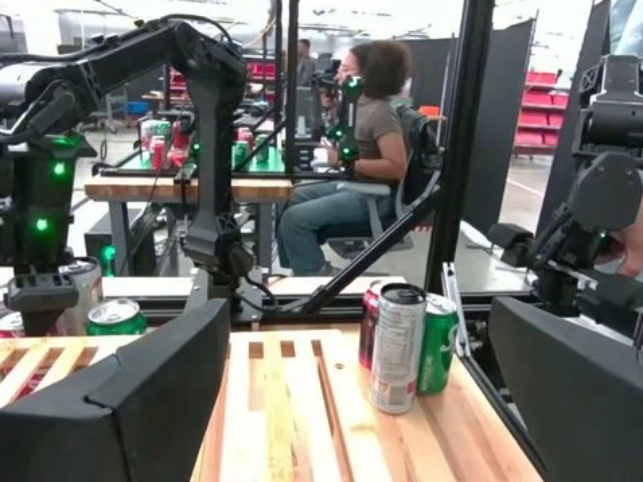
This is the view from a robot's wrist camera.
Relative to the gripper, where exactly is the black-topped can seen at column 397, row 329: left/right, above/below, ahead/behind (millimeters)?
The fingertips need to go 74 mm right, 212 mm down and 348 mm forward.
